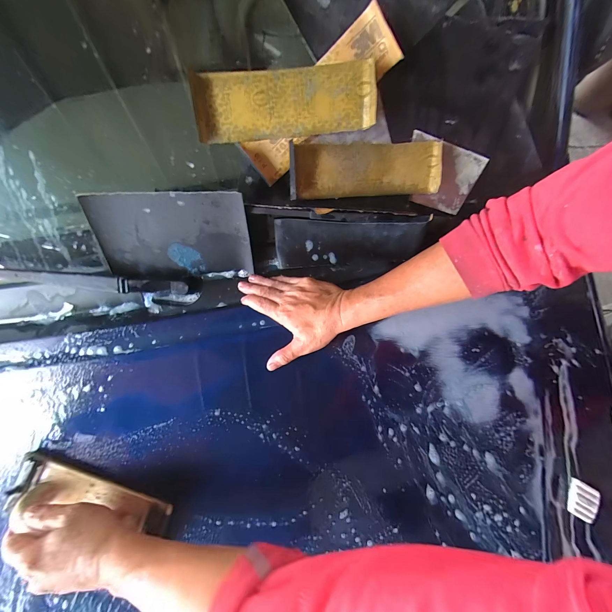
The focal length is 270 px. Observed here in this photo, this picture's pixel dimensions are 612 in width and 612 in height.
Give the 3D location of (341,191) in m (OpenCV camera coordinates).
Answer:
(0.057, -0.184, 0.429)

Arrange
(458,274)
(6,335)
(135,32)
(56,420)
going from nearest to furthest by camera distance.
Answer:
(458,274)
(135,32)
(56,420)
(6,335)

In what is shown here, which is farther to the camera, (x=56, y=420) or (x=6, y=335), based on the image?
(x=6, y=335)

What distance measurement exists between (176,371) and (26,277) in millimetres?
285

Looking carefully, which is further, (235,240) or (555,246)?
(235,240)

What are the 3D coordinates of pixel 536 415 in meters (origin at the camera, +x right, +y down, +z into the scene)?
(0.372, 0.176, 0.431)

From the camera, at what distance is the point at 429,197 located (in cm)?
46.5

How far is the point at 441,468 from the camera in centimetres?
40.8

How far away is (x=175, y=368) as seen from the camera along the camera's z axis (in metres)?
0.414

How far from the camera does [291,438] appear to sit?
0.404 m

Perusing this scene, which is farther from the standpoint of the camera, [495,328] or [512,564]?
[495,328]

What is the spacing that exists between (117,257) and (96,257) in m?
0.054

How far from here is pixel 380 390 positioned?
1.368 ft

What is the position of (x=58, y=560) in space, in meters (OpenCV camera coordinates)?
(-0.270, 0.276, 0.290)

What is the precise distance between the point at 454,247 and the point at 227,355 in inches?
13.59

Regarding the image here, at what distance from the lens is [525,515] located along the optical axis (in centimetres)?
41.2

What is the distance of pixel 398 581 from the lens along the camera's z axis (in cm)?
17.5

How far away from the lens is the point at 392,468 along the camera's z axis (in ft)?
1.324

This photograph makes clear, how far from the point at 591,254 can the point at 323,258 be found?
0.317 meters

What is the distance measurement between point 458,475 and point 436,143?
1.720 feet

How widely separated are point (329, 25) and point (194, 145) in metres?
0.252

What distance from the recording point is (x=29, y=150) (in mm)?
397

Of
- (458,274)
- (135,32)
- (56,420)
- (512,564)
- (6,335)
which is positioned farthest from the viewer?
(6,335)
